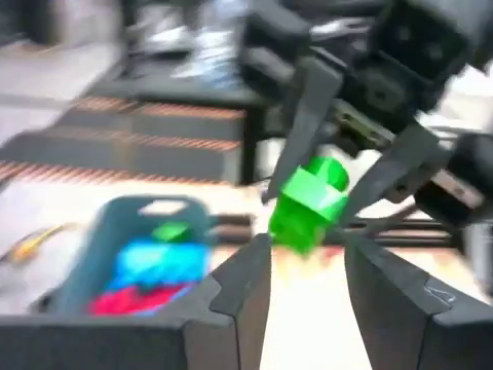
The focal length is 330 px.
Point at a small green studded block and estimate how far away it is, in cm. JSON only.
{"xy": [311, 200], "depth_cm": 14.6}
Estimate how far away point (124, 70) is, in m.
0.964
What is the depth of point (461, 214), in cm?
21.3
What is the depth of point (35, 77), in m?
3.086
